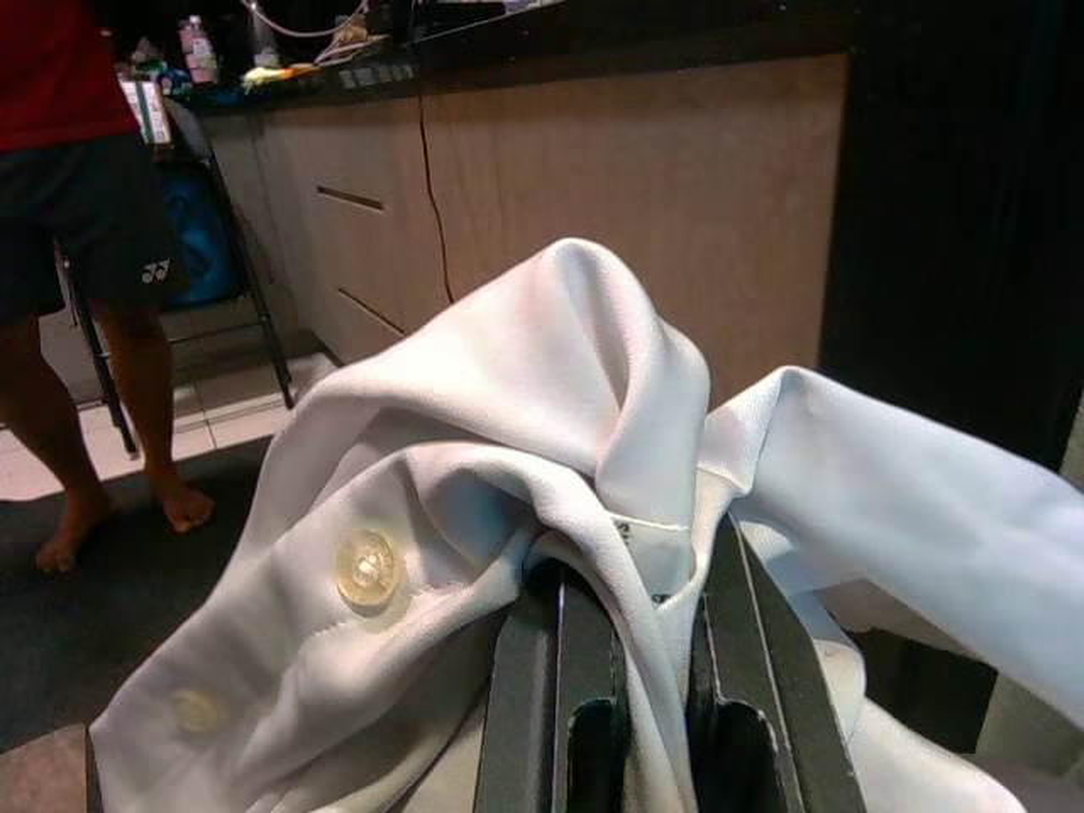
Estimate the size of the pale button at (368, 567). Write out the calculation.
True size ≈ 1.0 cm
Opposite edges: (368, 532), (368, 608)
Size in pixels = 608 - 532 = 76 px
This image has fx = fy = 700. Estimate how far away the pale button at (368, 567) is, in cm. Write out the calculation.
Depth = focal length × true size / size in pixels = 700 × 1.0 / 76 = 9.2 cm
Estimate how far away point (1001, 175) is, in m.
0.34
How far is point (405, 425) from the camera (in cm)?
9.9
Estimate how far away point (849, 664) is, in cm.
9.9
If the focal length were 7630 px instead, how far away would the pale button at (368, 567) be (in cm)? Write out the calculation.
Depth = focal length × true size / size in pixels = 7630 × 1.0 / 76 = 100.4 cm
